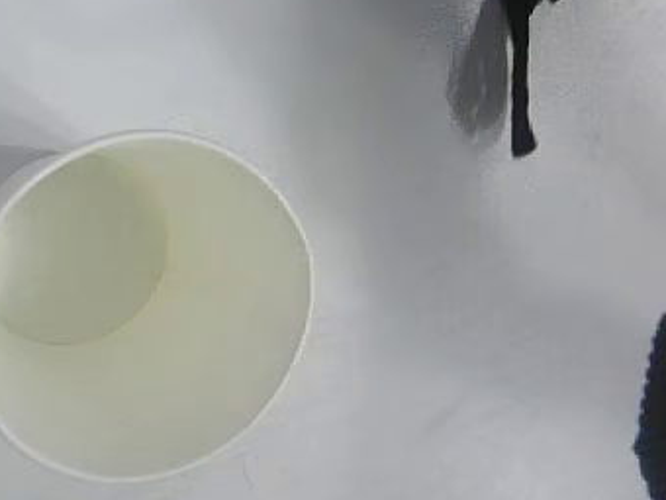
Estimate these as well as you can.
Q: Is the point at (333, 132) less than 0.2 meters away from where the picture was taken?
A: no
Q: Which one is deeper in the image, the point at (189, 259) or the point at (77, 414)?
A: the point at (189, 259)
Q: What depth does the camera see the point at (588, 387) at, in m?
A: approx. 0.358 meters
